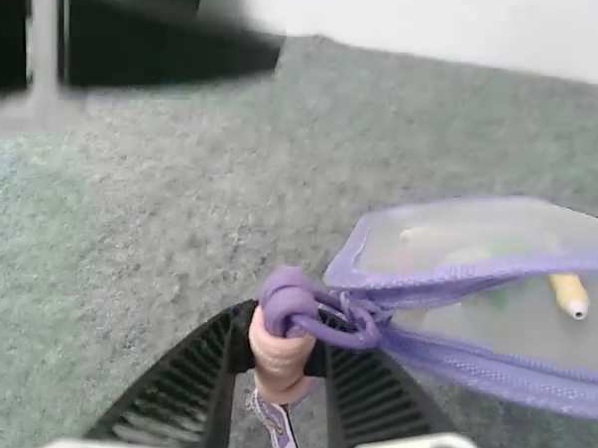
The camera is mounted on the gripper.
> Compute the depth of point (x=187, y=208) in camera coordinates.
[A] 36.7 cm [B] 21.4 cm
[A] 36.7 cm
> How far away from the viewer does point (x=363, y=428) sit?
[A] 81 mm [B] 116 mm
[A] 81 mm
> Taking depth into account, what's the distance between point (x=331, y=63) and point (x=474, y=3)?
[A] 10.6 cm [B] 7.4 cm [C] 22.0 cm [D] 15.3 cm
[D] 15.3 cm
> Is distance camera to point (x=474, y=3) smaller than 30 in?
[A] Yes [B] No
[A] Yes
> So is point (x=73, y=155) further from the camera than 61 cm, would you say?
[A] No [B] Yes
[A] No
